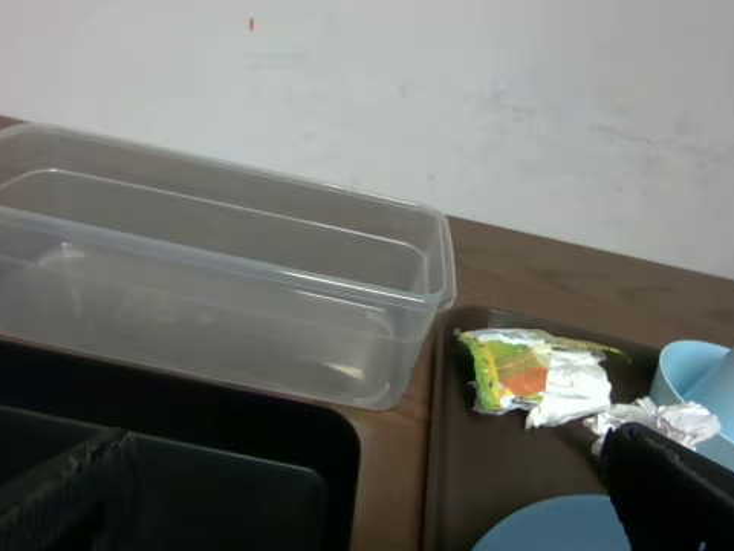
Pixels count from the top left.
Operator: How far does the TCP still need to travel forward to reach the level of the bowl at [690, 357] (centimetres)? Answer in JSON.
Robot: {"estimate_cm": 23.3}
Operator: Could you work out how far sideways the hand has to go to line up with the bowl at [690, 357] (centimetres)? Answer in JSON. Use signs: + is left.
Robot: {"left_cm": -23.9}
